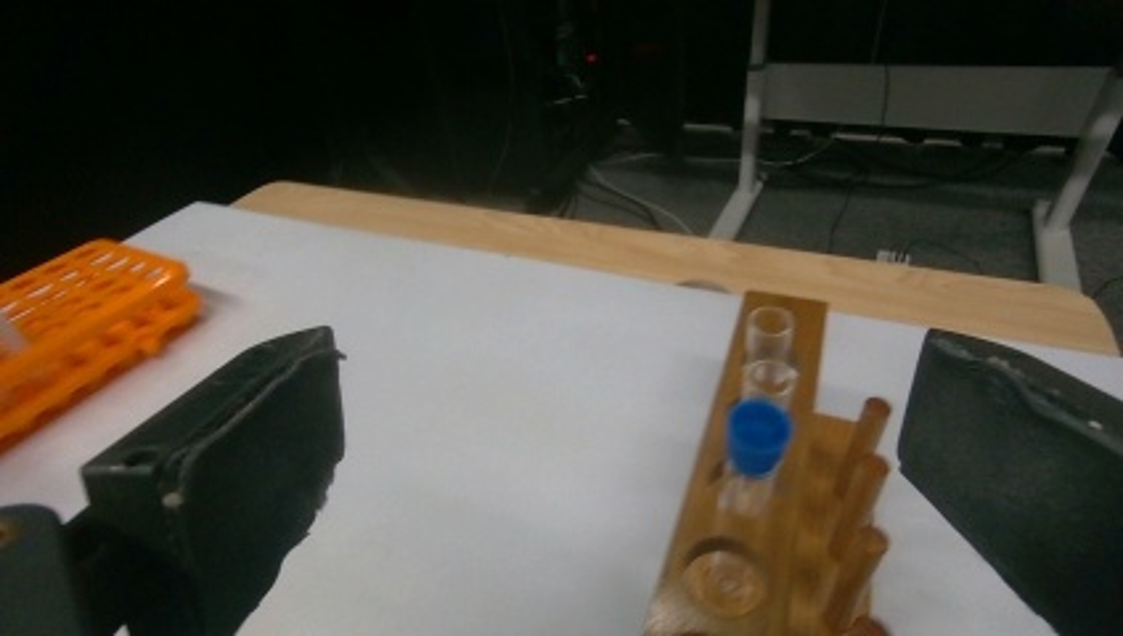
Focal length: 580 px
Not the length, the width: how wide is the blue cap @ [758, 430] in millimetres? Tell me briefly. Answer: To grasp the blue cap @ [758, 430], the gripper must open about 15 mm.
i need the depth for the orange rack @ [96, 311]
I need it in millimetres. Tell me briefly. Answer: The orange rack @ [96, 311] appears at a camera distance of 379 mm.
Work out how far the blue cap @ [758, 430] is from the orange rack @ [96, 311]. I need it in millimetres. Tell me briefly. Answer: Straight-line distance, the blue cap @ [758, 430] to the orange rack @ [96, 311]: 428 mm.
